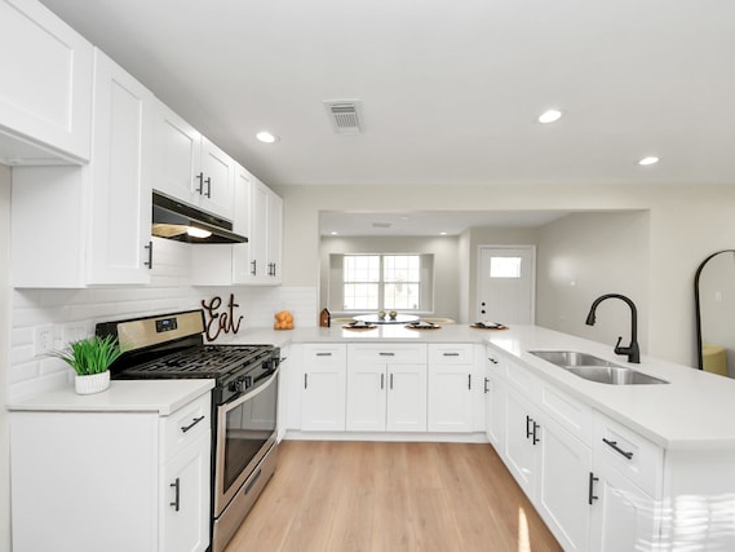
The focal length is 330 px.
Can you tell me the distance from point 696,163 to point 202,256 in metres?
4.18

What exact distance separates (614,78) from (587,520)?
2071 millimetres

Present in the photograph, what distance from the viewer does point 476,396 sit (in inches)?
111

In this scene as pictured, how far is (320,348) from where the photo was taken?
2.89 metres

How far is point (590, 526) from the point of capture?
4.35ft

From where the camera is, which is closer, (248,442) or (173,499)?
(173,499)

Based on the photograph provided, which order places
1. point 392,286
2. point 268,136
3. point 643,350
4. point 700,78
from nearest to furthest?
point 700,78, point 268,136, point 643,350, point 392,286

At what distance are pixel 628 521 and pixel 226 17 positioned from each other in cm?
241

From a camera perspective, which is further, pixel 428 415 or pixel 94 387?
pixel 428 415

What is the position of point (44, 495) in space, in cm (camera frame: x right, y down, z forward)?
(-119, 81, 130)

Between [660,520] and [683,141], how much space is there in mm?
2625

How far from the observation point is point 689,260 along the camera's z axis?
335 centimetres

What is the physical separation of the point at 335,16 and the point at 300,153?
148 centimetres

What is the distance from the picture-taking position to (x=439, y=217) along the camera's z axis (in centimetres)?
547

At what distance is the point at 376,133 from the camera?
2.36 meters

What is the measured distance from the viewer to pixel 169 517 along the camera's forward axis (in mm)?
1330

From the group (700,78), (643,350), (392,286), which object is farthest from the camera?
(392,286)

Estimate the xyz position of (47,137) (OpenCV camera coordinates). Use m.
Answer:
(-1.01, -0.44, 1.12)

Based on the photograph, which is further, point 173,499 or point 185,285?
point 185,285

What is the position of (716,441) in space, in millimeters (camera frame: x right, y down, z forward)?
(1060, 502, 957)

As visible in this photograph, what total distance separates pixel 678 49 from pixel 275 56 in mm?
1811

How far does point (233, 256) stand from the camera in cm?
257

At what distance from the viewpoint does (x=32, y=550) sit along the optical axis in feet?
4.27
